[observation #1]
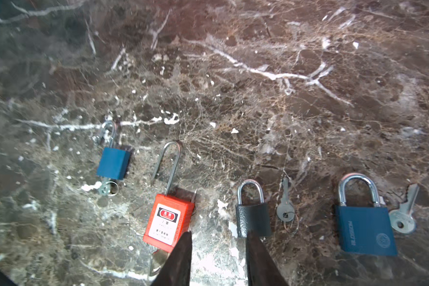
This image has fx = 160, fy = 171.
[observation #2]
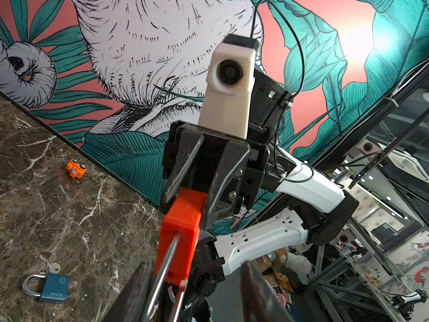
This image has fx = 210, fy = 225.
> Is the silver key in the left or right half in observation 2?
left
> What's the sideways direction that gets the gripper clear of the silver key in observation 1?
left
